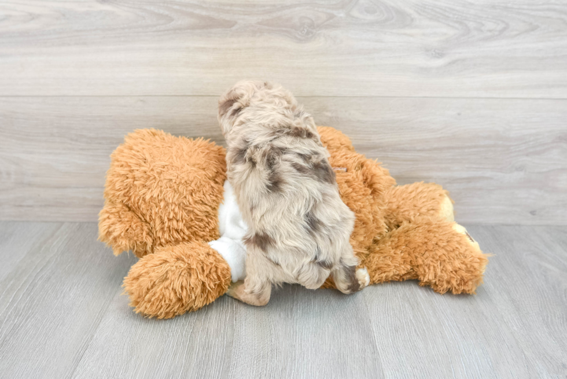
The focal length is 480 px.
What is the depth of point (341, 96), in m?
0.765
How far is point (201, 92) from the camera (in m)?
0.759
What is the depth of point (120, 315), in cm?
64.7
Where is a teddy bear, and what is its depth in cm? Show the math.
Location: (211, 225)
Edge pixels: (101, 213), (477, 245)
Apparent size = √((477 − 101)² + (245 − 213)²) = 377 px
True size ≈ 53.0 cm
Distance = focal length × true size / apparent size = 480 × 53.0 / 377 = 67.5 cm
